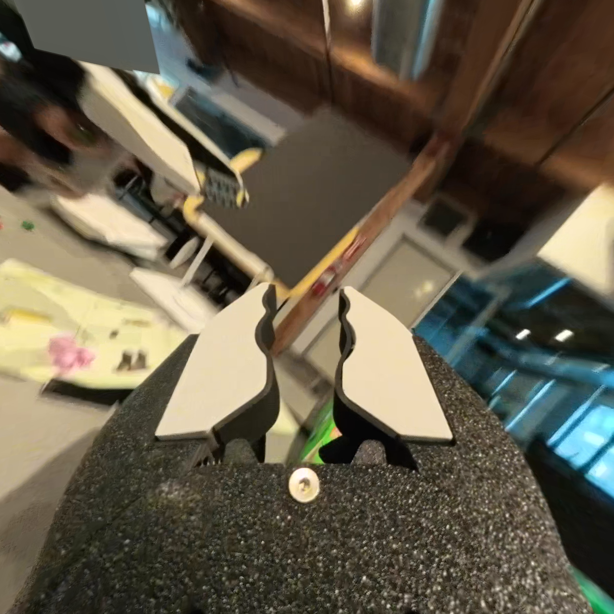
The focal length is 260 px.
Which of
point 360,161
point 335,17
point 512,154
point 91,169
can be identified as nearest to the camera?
point 91,169

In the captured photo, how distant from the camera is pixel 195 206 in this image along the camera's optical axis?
55.4cm

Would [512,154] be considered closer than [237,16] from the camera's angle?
Yes

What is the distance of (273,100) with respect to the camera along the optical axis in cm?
441.1

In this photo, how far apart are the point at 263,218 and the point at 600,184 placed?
10.579 feet

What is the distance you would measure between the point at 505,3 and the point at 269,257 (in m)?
2.314

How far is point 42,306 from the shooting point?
0.889 feet

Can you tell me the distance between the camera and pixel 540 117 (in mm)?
2322

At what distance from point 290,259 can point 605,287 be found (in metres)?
3.026

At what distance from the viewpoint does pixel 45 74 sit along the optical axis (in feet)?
0.366

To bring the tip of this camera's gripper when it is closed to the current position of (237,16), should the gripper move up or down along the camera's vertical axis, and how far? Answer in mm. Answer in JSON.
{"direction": "up", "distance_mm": 4337}

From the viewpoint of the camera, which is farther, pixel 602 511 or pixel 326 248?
pixel 602 511

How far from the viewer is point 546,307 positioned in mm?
3622

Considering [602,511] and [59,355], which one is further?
[602,511]

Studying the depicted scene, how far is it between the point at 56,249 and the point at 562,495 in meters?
1.538

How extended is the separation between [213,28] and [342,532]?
21.571ft

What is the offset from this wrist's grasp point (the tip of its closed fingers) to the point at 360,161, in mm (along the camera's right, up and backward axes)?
(123, 325, -452)

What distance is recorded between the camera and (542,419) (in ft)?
13.822

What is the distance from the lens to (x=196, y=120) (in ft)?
15.442

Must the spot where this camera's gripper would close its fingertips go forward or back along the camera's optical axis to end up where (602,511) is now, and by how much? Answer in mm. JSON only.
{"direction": "forward", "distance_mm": 739}

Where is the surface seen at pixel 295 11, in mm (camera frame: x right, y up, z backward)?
(-139, 3409, -2977)

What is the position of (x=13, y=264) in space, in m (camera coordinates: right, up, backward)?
(-0.336, 0.048, -0.294)

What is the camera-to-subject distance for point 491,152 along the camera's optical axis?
9.708 ft

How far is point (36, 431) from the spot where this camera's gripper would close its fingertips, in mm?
209

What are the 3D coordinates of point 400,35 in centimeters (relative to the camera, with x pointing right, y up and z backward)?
(64.6, 187.1, -177.3)

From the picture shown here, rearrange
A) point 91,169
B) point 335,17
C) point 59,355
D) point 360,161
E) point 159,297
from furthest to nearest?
point 335,17, point 360,161, point 159,297, point 59,355, point 91,169

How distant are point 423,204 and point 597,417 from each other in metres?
4.200
